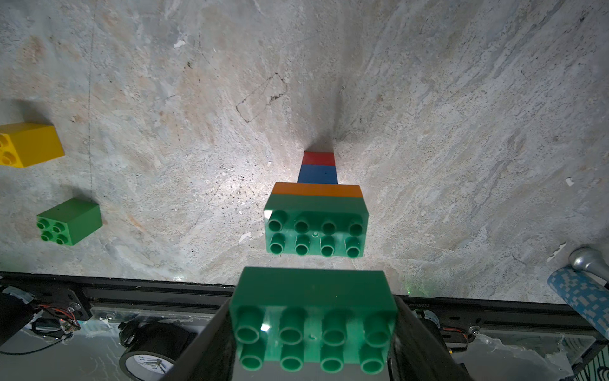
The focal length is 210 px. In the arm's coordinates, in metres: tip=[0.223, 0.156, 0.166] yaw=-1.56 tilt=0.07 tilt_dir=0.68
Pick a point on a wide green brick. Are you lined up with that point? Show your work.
Wide green brick: at (318, 225)
Going straight down, the gripper lands at: (311, 310)
Gap right in the picture ≈ 0.002 m
Gap up in the picture ≈ 0.014 m
Picture right, in the arm's axes = (cos(yaw), sin(yaw)) = (cos(-1.56), sin(-1.56)) = (0.011, -1.000)
Picture up, in the arm's axes = (-sin(yaw), cos(yaw)) = (1.000, 0.011)
Move = gap right × picture right + gap up × picture up = 0.002 × (0.011, -1.000) + 0.014 × (1.000, 0.011) = (0.014, -0.002) m
Target = tip + move = (0.223, 0.156) + (0.014, -0.002) = (0.237, 0.154) m
Distance to move = √(0.014² + (-0.002)²) = 0.014 m
Lined up (within 0.02 m)? 0.014 < 0.02, so yes
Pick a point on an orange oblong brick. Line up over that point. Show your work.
Orange oblong brick: at (284, 188)
Going straight down, the gripper lands at: (311, 310)
Gap right in the picture ≈ -0.023 m
Gap up in the picture ≈ 0.024 m
Picture right, in the arm's axes = (cos(yaw), sin(yaw)) = (cos(-1.56), sin(-1.56)) = (0.011, -1.000)
Picture up, in the arm's axes = (-sin(yaw), cos(yaw)) = (1.000, 0.011)
Move = gap right × picture right + gap up × picture up = -0.023 × (0.011, -1.000) + 0.024 × (1.000, 0.011) = (0.024, 0.023) m
Target = tip + move = (0.223, 0.156) + (0.024, 0.023) = (0.247, 0.179) m
Distance to move = √(0.024² + 0.023²) = 0.033 m
Lined up already (within 0.02 m)? 0.033 ≥ 0.02, so no
